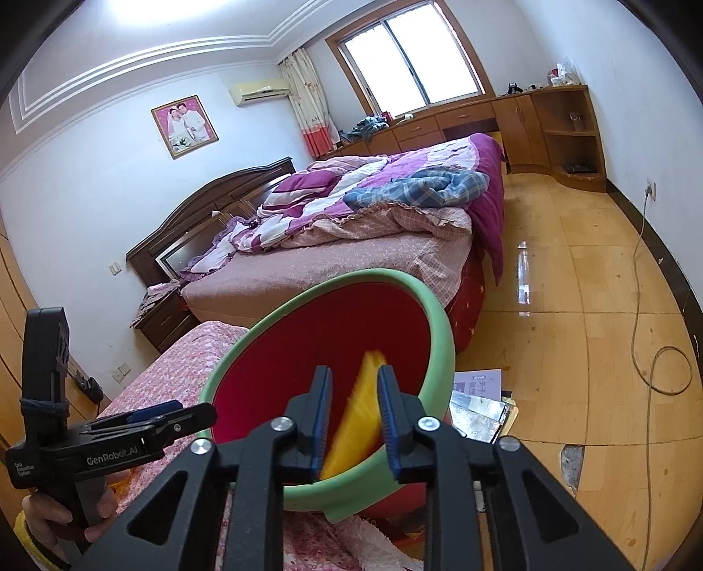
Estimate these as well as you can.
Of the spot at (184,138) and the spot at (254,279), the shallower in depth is the spot at (254,279).
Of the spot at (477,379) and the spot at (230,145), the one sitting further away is the spot at (230,145).
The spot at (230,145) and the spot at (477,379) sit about 3013 mm from each other.
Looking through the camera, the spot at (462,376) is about 427 mm away.
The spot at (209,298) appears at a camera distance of 1340 mm.
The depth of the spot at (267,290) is 933 mm.
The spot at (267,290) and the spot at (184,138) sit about 2260 mm from each other.
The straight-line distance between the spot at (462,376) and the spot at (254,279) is 858 mm.
